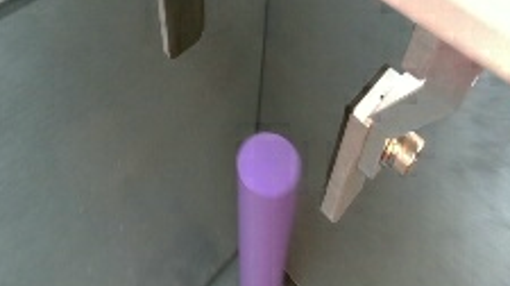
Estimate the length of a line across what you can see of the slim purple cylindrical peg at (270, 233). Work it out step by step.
True size ≈ 2.8 cm
Opposite edges: (239, 233), (288, 233)
Size in the image = 288 - 239 = 49 px
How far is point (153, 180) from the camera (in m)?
0.281
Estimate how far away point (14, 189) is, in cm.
23.5
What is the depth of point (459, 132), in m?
0.244
